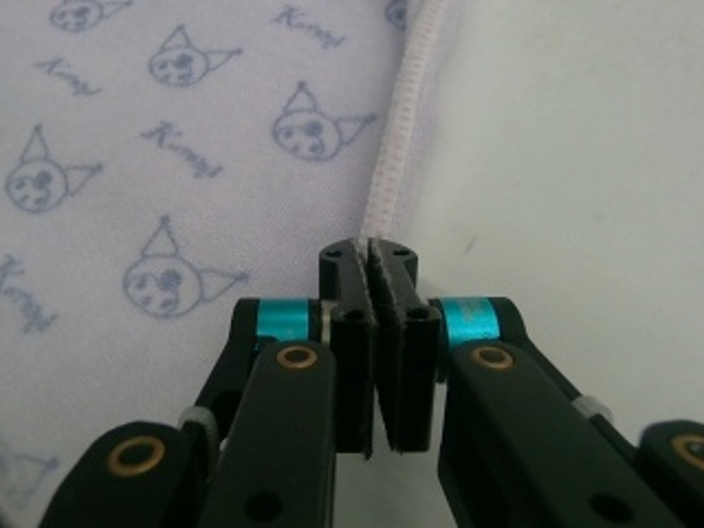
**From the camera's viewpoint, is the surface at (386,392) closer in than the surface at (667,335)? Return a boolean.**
true

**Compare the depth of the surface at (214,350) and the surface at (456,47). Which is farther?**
surface at (456,47)

